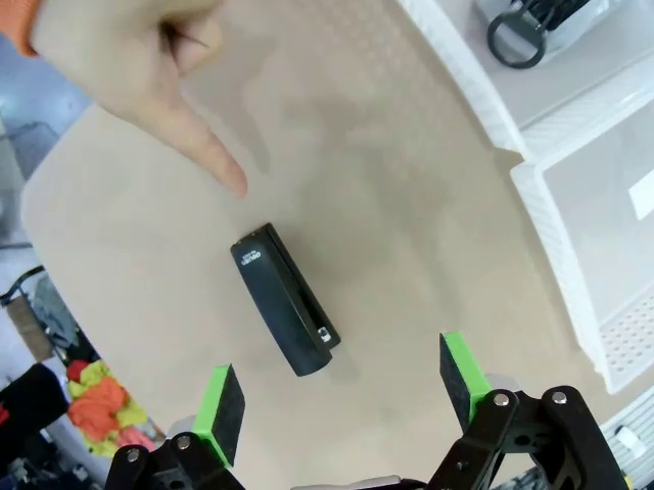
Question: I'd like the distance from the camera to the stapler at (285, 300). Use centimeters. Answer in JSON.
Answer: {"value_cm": 25.4}

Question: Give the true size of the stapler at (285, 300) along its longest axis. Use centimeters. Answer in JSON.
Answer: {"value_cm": 10.9}

